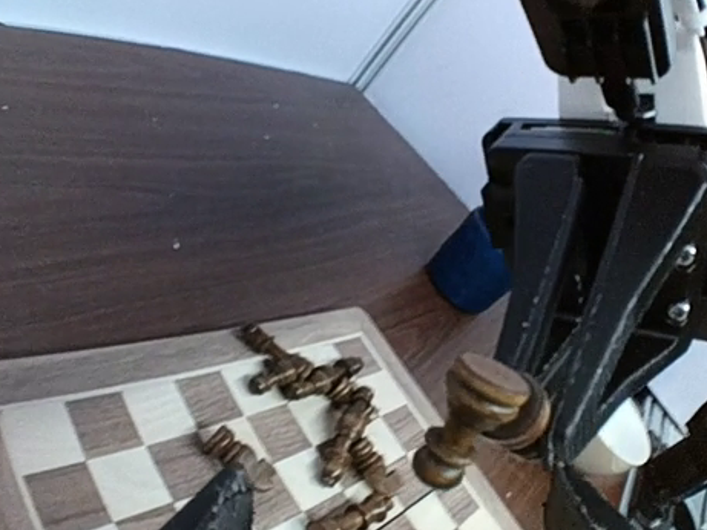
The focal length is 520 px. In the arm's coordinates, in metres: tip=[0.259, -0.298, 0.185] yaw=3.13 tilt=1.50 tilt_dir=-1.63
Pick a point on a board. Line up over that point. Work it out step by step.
Board: at (80, 441)
Going straight down, the gripper lands at: (401, 493)
Error right in the picture ≈ -0.067 m
Error up in the picture ≈ 0.057 m
Picture right, in the arm's axes = (cos(yaw), sin(yaw)) = (cos(3.13), sin(3.13)) = (-1.000, 0.012)
Picture up, in the arm's axes = (-sin(yaw), cos(yaw)) = (-0.012, -1.000)
Move = error right × picture right + error up × picture up = -0.067 × (-1.000, 0.012) + 0.057 × (-0.012, -1.000) = (0.066, -0.058) m
Target = tip + move = (0.259, -0.298) + (0.066, -0.058) = (0.325, -0.356) m
Length of the move = √(0.066² + (-0.058)²) = 0.088 m
Lined up before the move (within 0.02 m)? 0.088 ≥ 0.02, so no
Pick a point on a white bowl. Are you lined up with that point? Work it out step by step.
White bowl: at (618, 448)
Going straight down, the gripper lands at: (401, 493)
Error right in the picture ≈ 0.323 m
Error up in the picture ≈ 0.203 m
Picture right, in the arm's axes = (cos(yaw), sin(yaw)) = (cos(3.13), sin(3.13)) = (-1.000, 0.012)
Picture up, in the arm's axes = (-sin(yaw), cos(yaw)) = (-0.012, -1.000)
Move = error right × picture right + error up × picture up = 0.323 × (-1.000, 0.012) + 0.203 × (-0.012, -1.000) = (-0.325, -0.199) m
Target = tip + move = (0.259, -0.298) + (-0.325, -0.199) = (-0.066, -0.497) m
Length of the move = √((-0.325)² + (-0.199)²) = 0.381 m
Lined up (within 0.02 m)? 0.381 ≥ 0.02, so no
